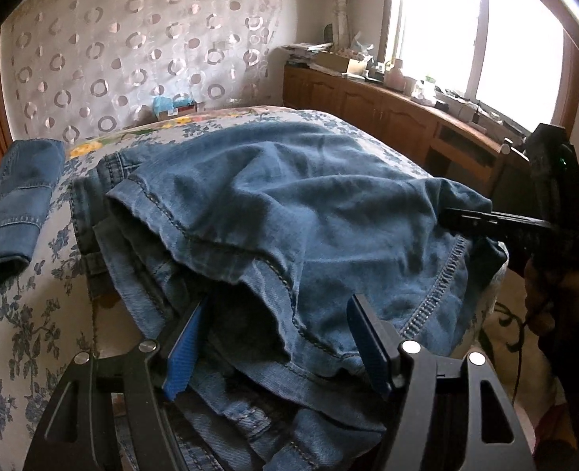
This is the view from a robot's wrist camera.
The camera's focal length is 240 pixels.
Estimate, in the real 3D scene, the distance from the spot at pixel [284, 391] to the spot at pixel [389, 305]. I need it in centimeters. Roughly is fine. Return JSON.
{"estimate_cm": 8}
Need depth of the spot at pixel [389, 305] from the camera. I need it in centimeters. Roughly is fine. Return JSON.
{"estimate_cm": 13}
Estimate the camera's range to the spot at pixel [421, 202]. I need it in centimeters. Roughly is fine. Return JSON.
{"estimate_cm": 18}
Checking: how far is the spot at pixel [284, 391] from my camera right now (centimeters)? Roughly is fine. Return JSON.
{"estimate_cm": 10}
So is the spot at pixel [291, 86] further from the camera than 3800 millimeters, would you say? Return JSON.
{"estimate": false}
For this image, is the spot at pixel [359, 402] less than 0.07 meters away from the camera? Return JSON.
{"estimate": false}
